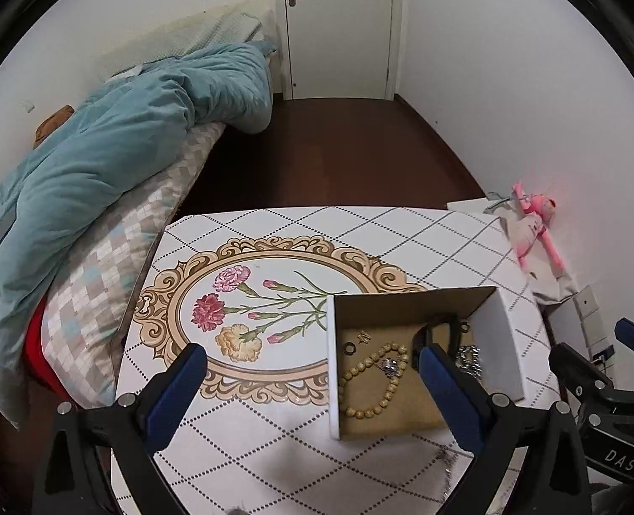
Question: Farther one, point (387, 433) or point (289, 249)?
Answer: Point (289, 249) is farther.

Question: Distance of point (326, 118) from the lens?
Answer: Approximately 63.0 in.

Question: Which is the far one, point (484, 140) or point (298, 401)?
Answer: Point (484, 140) is further.

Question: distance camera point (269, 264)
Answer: 12.7 in or so.

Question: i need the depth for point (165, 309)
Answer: Estimated at 11.1 in.

